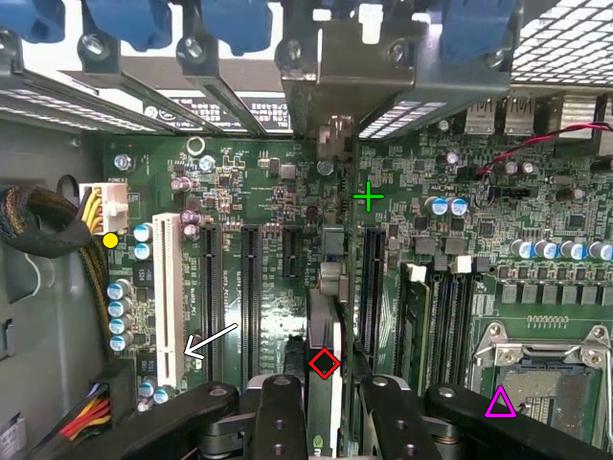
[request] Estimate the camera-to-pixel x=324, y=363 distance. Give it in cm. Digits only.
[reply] 12.7
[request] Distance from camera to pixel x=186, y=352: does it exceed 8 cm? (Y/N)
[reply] Y
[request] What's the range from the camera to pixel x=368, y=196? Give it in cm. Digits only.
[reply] 18.9
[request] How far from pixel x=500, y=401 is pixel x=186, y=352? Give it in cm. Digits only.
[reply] 16.9
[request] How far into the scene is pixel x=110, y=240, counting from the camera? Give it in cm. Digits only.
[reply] 19.0
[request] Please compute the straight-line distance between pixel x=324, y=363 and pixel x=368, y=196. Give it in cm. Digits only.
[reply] 9.1
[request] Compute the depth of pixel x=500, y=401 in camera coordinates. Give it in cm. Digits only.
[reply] 20.2
